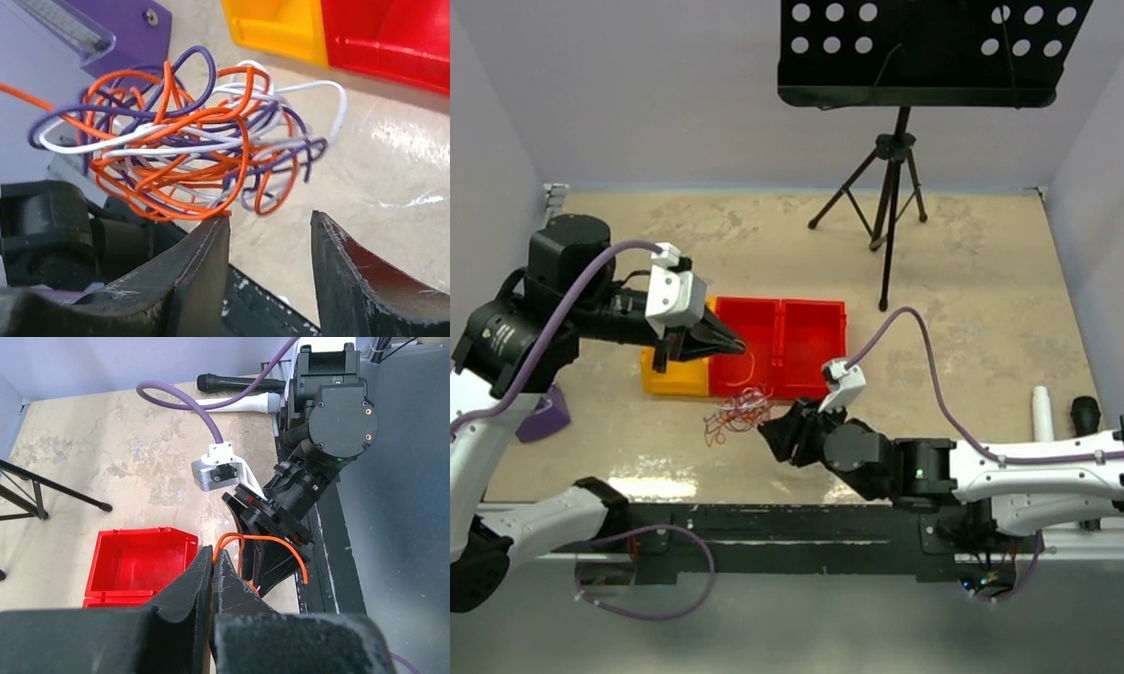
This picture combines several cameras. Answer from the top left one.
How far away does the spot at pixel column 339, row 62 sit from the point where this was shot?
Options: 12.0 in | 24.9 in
12.0 in
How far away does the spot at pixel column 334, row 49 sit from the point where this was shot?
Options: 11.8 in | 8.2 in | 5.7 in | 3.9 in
11.8 in
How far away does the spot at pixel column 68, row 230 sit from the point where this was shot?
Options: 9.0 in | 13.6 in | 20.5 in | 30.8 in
13.6 in
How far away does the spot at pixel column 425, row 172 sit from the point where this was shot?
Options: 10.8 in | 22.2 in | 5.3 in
10.8 in
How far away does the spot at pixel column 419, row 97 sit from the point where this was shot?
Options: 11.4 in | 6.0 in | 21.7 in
11.4 in
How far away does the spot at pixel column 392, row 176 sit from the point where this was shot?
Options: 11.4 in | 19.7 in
11.4 in
